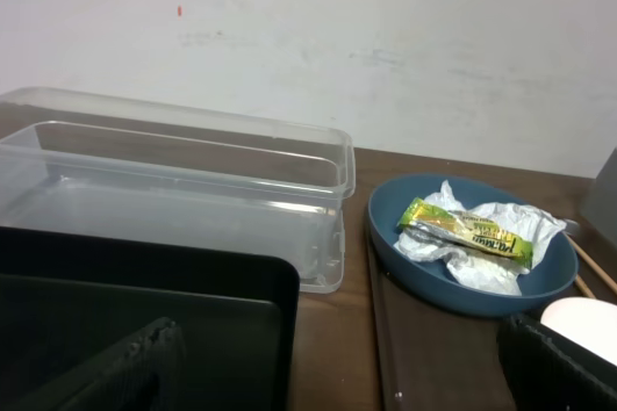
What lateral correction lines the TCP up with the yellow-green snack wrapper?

Right: 13.2 centimetres

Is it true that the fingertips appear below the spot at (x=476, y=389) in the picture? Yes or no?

No

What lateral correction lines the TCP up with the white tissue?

Right: 13.9 centimetres

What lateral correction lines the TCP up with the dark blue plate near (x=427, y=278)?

Right: 7.3 centimetres

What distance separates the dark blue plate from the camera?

31.3 centimetres

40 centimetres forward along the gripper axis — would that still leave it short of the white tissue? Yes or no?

No

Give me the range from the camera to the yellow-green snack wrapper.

39.8 centimetres

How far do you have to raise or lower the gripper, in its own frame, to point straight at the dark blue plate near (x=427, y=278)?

Down: 12.2 centimetres

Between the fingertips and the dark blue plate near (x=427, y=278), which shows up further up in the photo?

The dark blue plate near (x=427, y=278)

